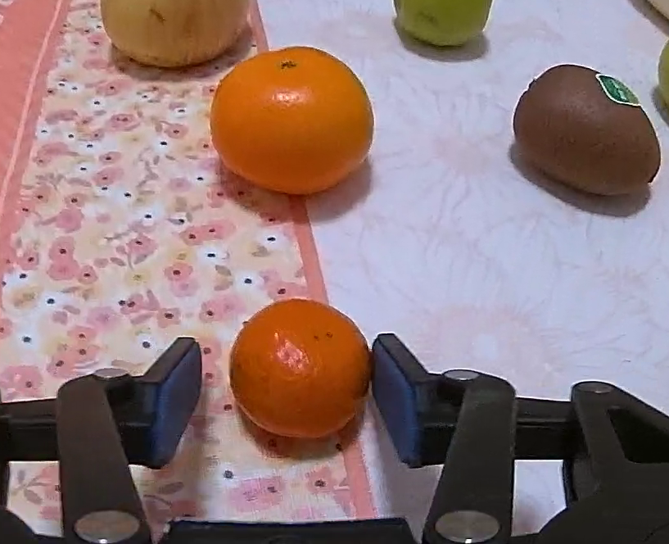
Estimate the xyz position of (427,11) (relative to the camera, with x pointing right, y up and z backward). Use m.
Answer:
(0.046, 0.123, -0.273)

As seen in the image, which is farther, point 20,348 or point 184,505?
point 20,348

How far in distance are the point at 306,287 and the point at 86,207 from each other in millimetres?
89

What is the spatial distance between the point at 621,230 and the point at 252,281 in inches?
5.73

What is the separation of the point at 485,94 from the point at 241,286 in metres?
0.154

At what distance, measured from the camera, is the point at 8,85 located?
25.6cm

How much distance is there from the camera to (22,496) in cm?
14.5

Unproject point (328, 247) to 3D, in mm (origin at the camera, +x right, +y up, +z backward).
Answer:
(-2, 9, -212)

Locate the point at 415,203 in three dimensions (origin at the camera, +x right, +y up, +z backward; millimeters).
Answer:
(30, 25, -227)

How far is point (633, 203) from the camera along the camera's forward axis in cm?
23.7

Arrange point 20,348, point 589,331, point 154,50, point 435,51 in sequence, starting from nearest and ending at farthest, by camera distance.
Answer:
point 20,348 → point 589,331 → point 154,50 → point 435,51

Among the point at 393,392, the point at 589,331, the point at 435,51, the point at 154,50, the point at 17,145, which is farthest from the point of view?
the point at 435,51

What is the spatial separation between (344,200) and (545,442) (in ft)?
0.451

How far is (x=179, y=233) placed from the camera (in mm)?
210

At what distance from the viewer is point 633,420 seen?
9.2 centimetres

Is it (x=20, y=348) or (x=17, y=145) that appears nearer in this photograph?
(x=20, y=348)

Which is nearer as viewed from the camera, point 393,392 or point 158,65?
point 393,392

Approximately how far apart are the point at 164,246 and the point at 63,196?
0.049 meters

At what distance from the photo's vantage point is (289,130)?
0.197 m

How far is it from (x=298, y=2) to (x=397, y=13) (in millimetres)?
64

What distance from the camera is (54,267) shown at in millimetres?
196

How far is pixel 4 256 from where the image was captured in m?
0.196

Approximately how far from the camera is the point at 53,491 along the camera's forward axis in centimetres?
14.7
